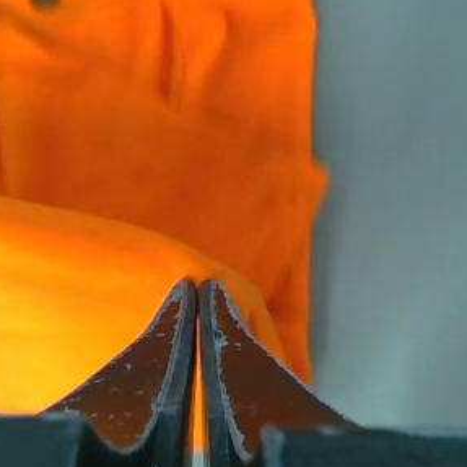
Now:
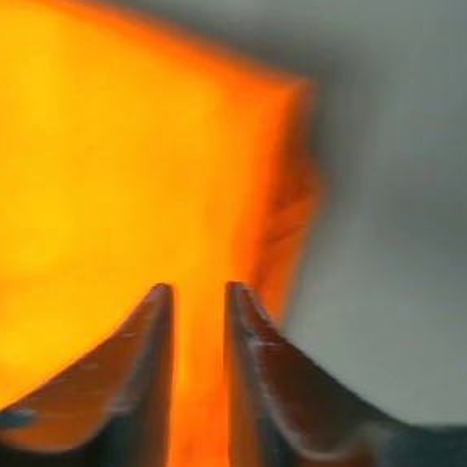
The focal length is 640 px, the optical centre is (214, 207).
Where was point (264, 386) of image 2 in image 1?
on the gripper
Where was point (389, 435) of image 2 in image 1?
on the gripper
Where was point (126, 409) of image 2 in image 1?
on the gripper
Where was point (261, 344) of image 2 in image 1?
on the gripper
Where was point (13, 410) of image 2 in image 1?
on the gripper
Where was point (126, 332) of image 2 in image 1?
on the gripper
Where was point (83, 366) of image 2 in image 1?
on the gripper
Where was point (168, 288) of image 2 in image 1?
on the gripper
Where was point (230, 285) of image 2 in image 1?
on the gripper
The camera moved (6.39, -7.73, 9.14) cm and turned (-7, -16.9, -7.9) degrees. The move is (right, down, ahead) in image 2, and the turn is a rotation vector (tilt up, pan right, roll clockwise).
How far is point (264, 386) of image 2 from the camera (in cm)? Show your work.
In image 1: it moves with the camera, so can't triangulate
Depth ≈ 8.7 cm
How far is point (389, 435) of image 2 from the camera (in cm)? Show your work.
In image 1: it moves with the camera, so can't triangulate
Depth ≈ 3.4 cm
